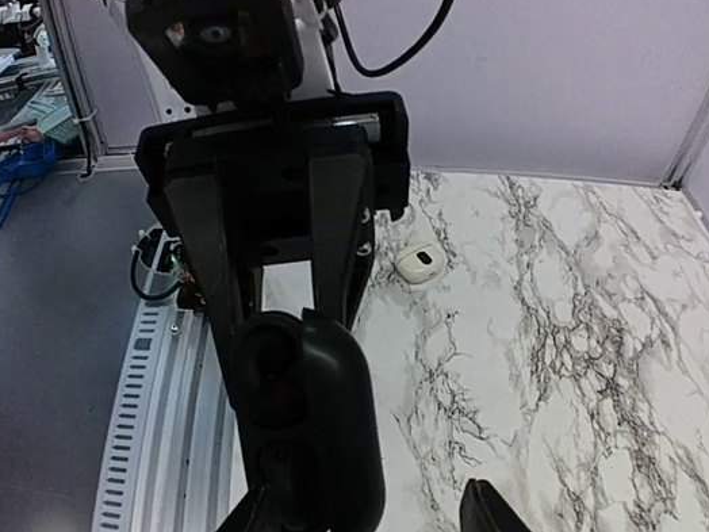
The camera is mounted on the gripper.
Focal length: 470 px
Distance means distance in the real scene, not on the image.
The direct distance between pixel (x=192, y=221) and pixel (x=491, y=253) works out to 18.4 in.
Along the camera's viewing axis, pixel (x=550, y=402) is 16.8 in out.
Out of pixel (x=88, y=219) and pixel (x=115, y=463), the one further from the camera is pixel (x=88, y=219).
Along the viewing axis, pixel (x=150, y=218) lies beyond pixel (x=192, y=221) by 17.0 in.
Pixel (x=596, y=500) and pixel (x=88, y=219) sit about 27.1 in from each other.
